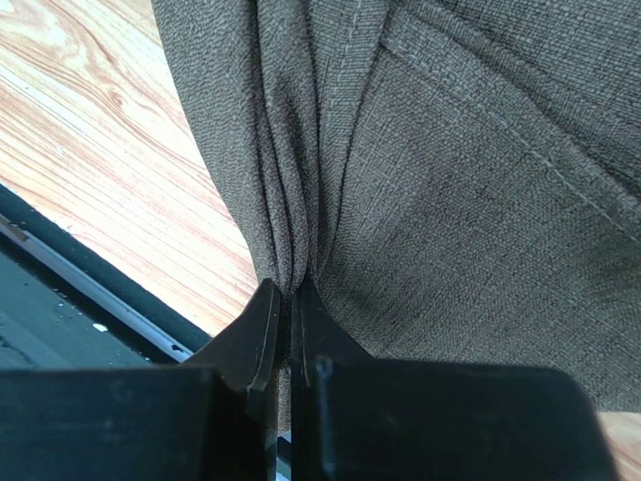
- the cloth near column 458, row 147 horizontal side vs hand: Right.
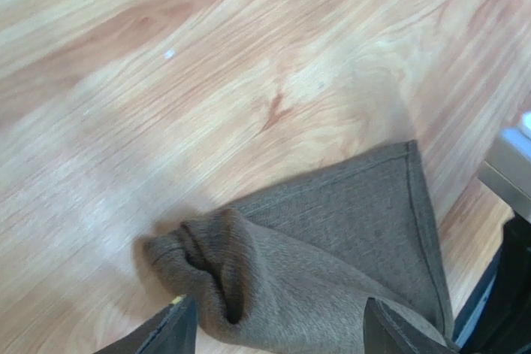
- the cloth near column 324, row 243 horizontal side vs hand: Right.
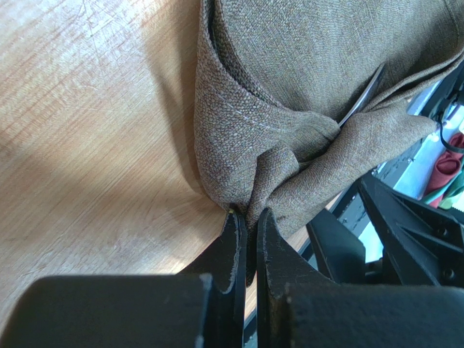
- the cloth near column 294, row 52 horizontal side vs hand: Right.
